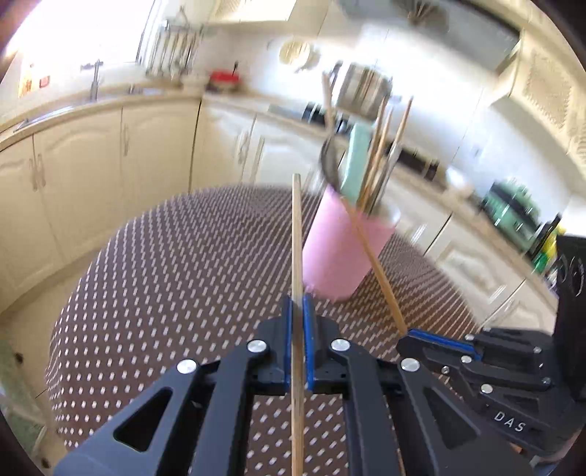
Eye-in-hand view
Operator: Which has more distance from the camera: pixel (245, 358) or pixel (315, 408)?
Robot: As for pixel (315, 408) and pixel (245, 358), the farther away is pixel (315, 408).
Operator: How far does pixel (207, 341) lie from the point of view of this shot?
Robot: From where the picture was taken, pixel (207, 341) is about 0.170 metres away.
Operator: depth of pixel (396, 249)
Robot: Pixel (396, 249) appears at a camera distance of 0.388 metres.
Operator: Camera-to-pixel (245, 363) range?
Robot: Judging by eye, pixel (245, 363) is 0.070 metres from the camera.
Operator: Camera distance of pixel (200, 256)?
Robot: In camera coordinates, pixel (200, 256) has a depth of 0.240 metres.
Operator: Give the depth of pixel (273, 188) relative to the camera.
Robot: From where the picture was taken, pixel (273, 188) is about 0.428 metres away.
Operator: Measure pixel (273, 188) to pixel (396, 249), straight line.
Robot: Taking depth into account, pixel (273, 188) and pixel (396, 249) are 0.261 metres apart.
